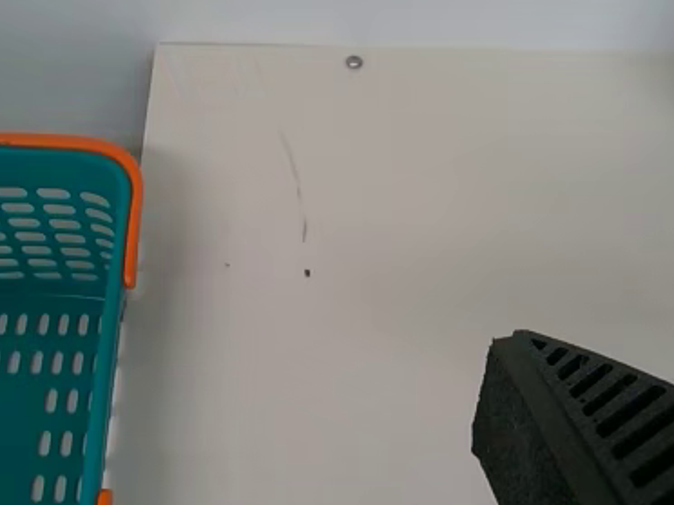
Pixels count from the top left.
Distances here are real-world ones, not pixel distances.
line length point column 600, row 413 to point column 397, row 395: 37.5 cm
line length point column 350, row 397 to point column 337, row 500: 6.7 cm
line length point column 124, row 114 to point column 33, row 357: 24.3 cm
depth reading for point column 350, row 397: 45.8 cm
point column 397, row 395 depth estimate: 46.2 cm
